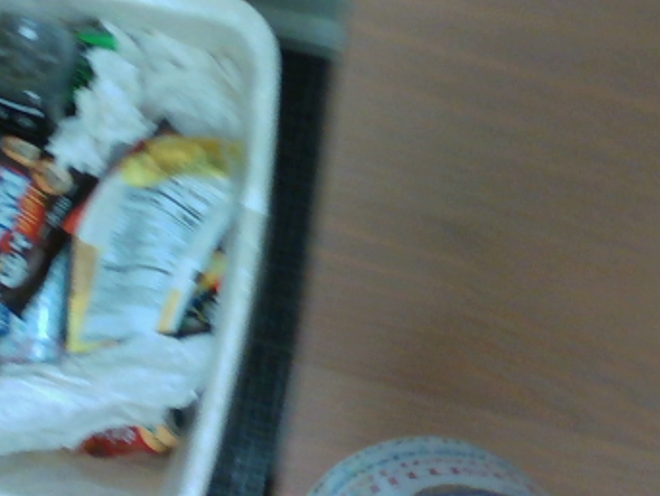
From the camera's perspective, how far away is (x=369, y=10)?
0.993 ft

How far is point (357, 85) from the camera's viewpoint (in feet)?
0.999

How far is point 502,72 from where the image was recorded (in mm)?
305

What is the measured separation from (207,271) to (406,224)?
0.423m

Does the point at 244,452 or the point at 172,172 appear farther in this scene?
the point at 244,452

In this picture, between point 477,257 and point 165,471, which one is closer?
point 477,257

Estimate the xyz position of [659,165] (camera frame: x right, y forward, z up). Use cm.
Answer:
(8.5, 30.9, 2.2)

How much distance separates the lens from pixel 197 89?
72.1 cm

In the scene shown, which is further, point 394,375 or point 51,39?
point 51,39

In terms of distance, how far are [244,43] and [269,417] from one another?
44.8 centimetres

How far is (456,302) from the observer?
312 millimetres

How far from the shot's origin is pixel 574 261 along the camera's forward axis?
0.311 meters

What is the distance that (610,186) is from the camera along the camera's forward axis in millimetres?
309

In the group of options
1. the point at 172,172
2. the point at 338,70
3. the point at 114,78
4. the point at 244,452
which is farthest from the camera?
the point at 244,452

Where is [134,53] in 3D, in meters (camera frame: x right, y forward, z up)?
(-0.123, 0.726, 0.123)

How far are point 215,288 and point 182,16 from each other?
6.73 inches

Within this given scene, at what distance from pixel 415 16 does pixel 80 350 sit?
475mm

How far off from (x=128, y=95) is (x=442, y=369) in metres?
0.438

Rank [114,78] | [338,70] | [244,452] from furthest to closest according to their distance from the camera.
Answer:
1. [244,452]
2. [114,78]
3. [338,70]

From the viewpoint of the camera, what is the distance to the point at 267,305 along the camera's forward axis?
1.034 m

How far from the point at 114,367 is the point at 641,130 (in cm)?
47.8

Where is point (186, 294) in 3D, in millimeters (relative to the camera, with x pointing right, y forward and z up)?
(-88, 715, -29)

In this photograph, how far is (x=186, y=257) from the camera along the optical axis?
2.317 feet
